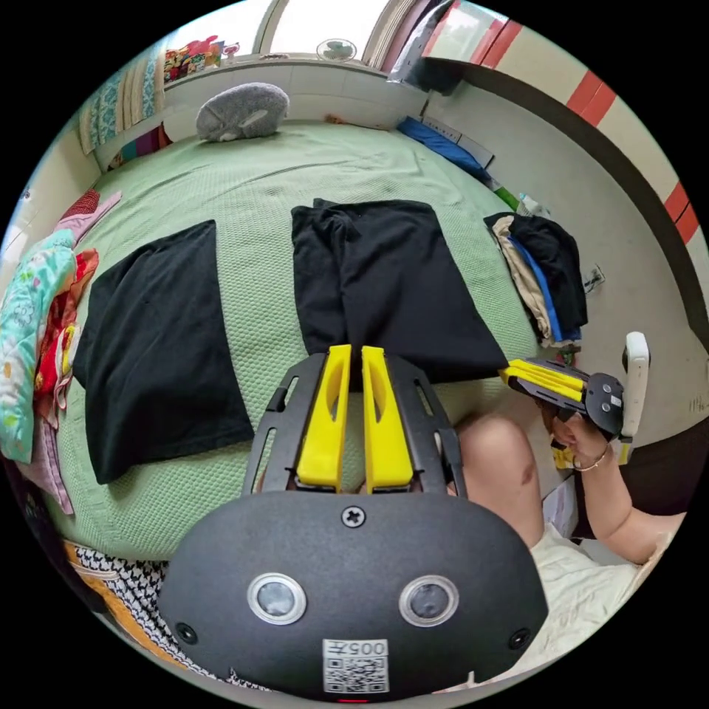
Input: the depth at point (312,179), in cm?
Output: 44.2 centimeters
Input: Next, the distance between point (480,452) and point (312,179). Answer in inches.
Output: 29.0 inches
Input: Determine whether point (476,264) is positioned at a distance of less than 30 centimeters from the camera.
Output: no
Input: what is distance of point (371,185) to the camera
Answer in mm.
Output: 480 millimeters
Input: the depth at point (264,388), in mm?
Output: 267 millimeters
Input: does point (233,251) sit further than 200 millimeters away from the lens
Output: yes
